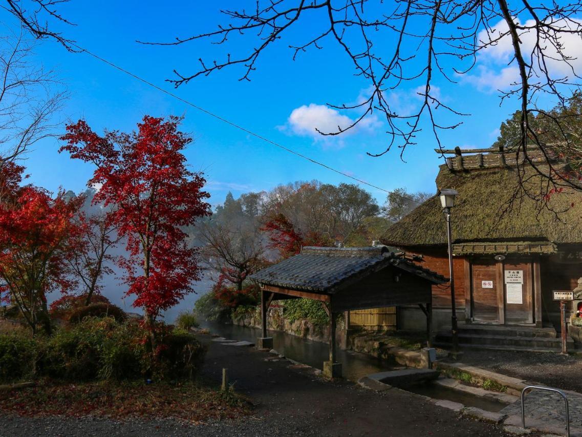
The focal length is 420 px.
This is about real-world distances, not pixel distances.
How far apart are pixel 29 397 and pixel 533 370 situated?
10795 millimetres

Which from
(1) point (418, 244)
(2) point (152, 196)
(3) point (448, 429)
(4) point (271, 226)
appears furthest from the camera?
(4) point (271, 226)

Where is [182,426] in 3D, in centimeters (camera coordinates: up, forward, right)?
(-311, 633, -163)

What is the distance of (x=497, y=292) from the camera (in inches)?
544

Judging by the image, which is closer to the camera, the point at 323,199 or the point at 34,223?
the point at 34,223

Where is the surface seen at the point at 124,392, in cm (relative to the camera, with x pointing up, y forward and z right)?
(-312, 758, -299)

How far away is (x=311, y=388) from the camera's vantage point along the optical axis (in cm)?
900

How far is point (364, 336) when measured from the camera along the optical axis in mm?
14801

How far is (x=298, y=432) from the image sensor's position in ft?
21.2

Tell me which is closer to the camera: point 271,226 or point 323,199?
point 271,226

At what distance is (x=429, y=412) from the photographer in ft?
24.6

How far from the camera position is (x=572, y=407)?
7.25 meters

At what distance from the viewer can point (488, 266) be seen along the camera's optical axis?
562 inches

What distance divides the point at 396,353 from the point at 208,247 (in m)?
12.6

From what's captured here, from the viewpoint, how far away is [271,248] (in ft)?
70.7

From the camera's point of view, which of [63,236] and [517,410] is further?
[63,236]

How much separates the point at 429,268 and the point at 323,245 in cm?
703

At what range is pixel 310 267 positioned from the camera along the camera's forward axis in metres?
12.0

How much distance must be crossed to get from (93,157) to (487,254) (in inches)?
474

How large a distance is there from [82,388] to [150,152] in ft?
15.4

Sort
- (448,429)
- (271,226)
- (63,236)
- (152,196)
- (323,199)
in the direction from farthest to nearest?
(323,199)
(271,226)
(63,236)
(152,196)
(448,429)

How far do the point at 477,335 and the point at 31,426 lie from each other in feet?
39.0

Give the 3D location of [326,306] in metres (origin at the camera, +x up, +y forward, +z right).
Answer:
(-2.12, 10.21, 0.85)
